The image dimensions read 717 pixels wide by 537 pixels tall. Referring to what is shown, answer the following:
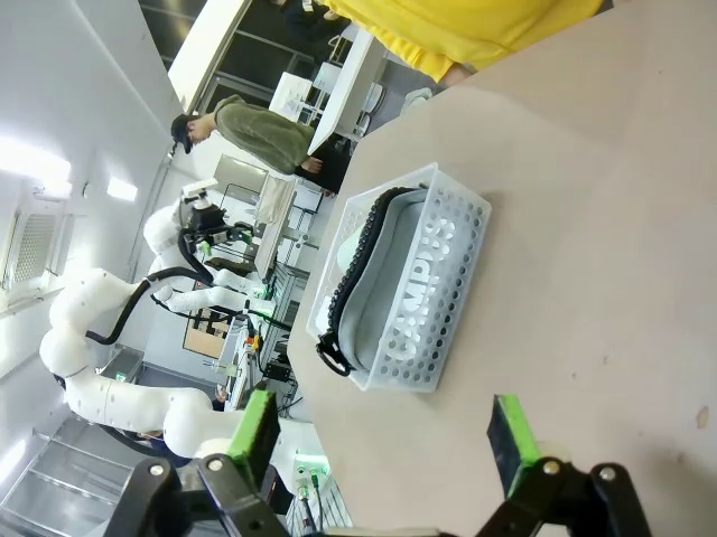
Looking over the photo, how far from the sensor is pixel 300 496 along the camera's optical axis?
83.2 centimetres

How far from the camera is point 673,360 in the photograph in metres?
0.165

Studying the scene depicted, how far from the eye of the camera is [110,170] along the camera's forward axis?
325.2 cm

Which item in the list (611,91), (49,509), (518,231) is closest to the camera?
(611,91)

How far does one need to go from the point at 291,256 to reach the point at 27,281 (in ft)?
6.893

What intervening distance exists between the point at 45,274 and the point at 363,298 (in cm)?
326.5

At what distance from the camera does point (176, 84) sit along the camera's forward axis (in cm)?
449.5

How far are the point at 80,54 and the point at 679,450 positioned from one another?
303.0 centimetres

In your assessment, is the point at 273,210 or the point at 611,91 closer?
the point at 611,91

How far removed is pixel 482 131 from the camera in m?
0.442

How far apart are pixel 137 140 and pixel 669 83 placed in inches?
175.35

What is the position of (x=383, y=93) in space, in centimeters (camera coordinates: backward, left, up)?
(-328.8, -21.2, 160.3)

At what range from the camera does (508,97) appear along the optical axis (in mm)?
404

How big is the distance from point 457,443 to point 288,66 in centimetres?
573.7

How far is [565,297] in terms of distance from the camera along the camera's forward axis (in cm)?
25.9

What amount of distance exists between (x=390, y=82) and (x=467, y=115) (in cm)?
313.6

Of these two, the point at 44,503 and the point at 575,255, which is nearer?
the point at 575,255

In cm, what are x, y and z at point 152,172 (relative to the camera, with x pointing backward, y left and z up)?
(-458.8, 263.0, 132.7)

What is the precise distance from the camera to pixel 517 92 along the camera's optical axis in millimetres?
389

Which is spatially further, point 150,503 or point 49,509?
point 49,509

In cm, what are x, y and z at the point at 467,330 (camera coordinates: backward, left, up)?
(-35.7, -9.8, -4.9)

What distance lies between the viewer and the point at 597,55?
27.5 centimetres

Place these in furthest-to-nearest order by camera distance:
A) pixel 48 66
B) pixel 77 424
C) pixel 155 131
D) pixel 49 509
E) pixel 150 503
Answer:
1. pixel 155 131
2. pixel 77 424
3. pixel 49 509
4. pixel 48 66
5. pixel 150 503
